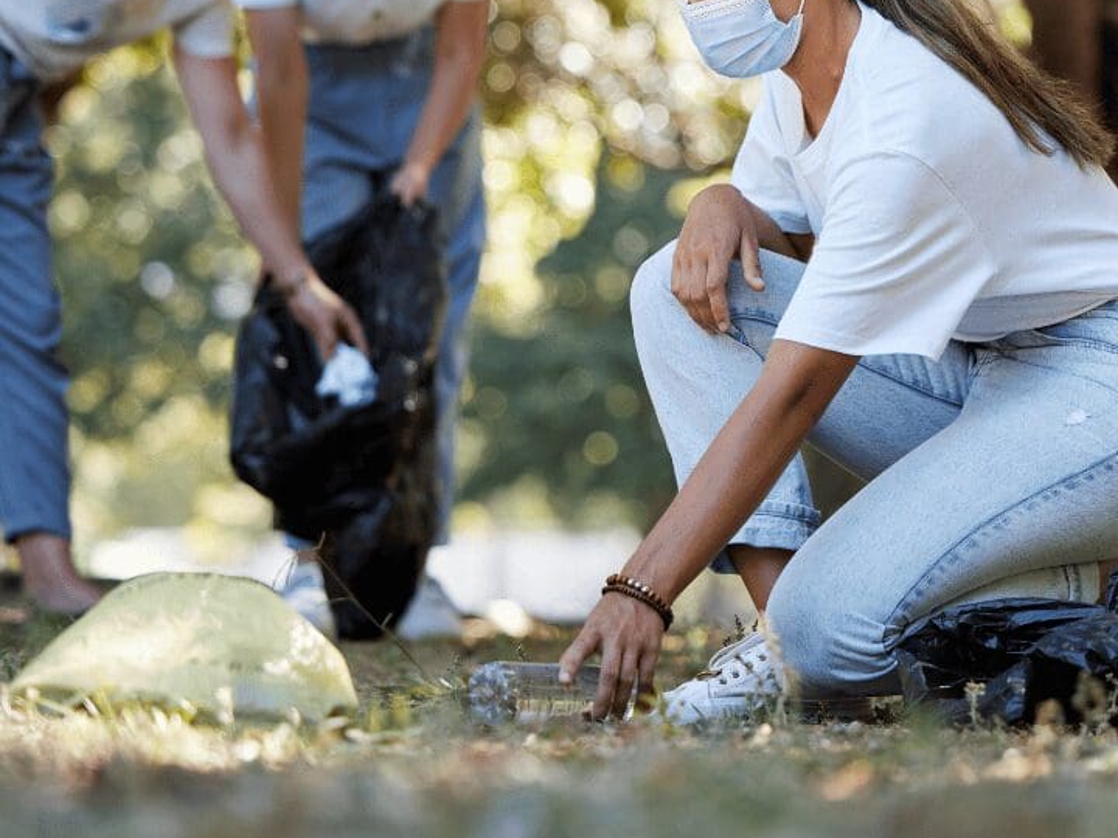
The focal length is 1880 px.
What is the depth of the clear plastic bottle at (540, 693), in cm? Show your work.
Endpoints: (467, 692), (595, 696)
Actual size ≈ 19.8 cm
Size in the image = √((595 - 467)² + (696 - 692)²) = 128 px
Depth = focal length · actual size / size in the image = 1880 · 19.8 / 128 = 290.8 cm
